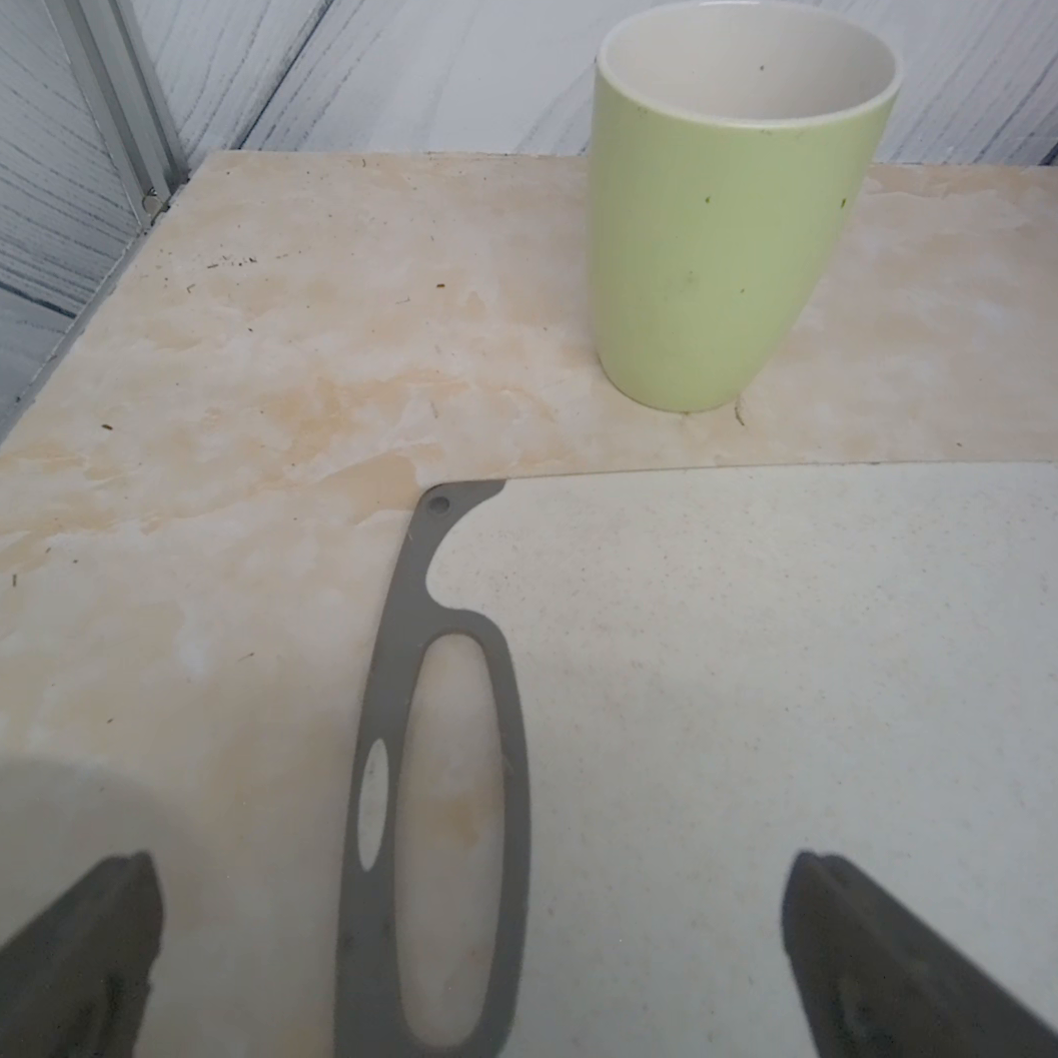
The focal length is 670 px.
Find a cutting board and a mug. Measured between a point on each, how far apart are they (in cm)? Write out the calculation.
Cutting board: at (1031, 685), depth ≈ 17.6 cm
Mug: at (744, 92), depth ≈ 20.8 cm
Difference in the image plane ≈ 17.3 cm
Depth difference = 20.8 - 17.6 = 3.2 cm
Straight-line distance = √(difference in the image plane² + depth difference²) = √(17.3² + 3.2²) = 17.6 cm
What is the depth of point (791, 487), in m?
0.217
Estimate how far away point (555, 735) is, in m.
0.173
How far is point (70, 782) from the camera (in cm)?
17.3
